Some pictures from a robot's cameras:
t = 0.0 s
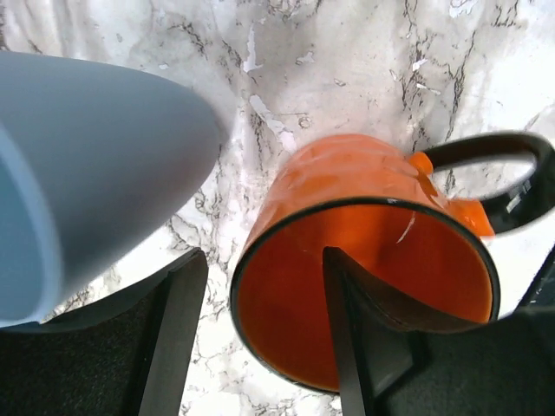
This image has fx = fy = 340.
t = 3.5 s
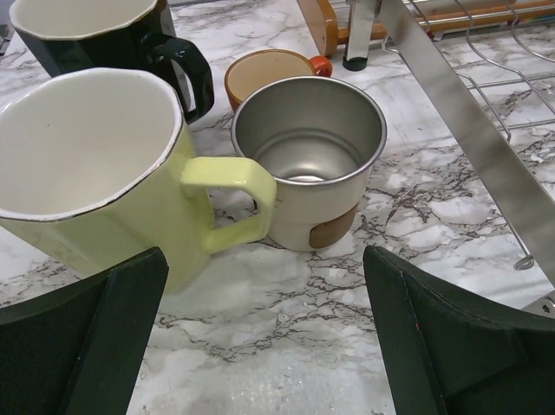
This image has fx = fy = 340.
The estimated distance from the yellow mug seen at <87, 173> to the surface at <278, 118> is 10.9 cm.
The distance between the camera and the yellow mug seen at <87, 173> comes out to 15.5 cm.
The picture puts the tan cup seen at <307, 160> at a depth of 23.3 cm.
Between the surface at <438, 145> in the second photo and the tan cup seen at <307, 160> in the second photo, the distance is 11.4 cm.
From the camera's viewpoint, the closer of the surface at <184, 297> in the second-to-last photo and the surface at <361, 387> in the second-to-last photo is the surface at <361, 387> in the second-to-last photo.
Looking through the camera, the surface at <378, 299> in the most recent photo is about 13.0 cm away.
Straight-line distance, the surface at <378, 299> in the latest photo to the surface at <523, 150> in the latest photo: 21.8 cm.
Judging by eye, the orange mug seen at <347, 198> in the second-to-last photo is 9.5 cm from the camera.
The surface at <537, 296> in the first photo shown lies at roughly 20.4 cm from the camera.
